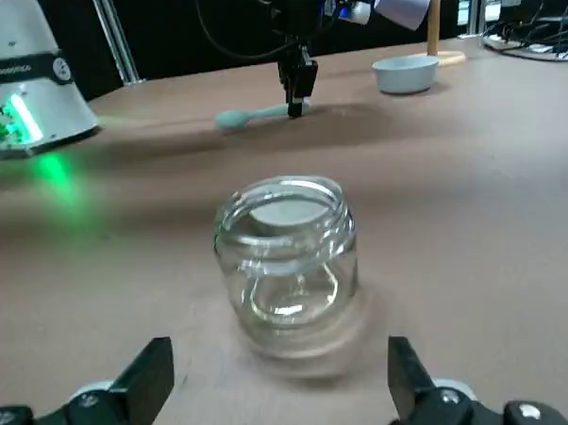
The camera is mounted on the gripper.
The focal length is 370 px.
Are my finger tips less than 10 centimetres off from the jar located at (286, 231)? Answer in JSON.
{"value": true}
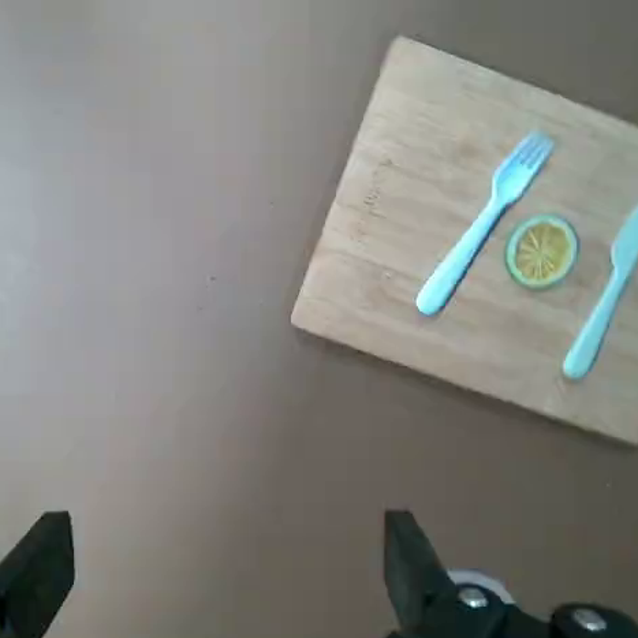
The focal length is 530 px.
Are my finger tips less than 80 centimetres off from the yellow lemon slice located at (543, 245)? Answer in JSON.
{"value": true}
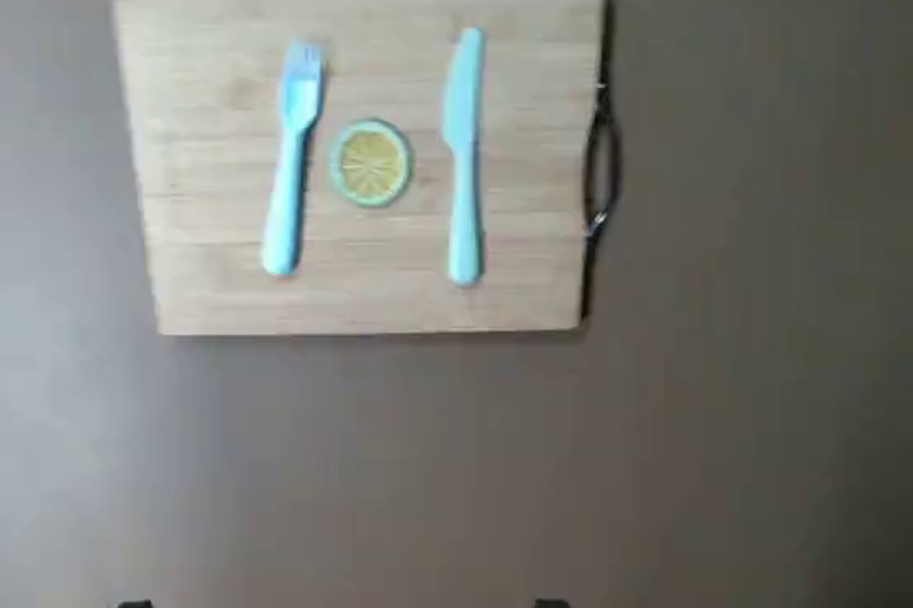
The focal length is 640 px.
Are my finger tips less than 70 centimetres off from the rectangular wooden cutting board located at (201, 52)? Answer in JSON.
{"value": true}
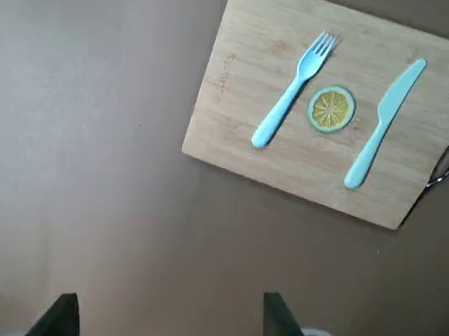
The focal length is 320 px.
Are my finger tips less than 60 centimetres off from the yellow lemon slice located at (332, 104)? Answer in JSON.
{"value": true}
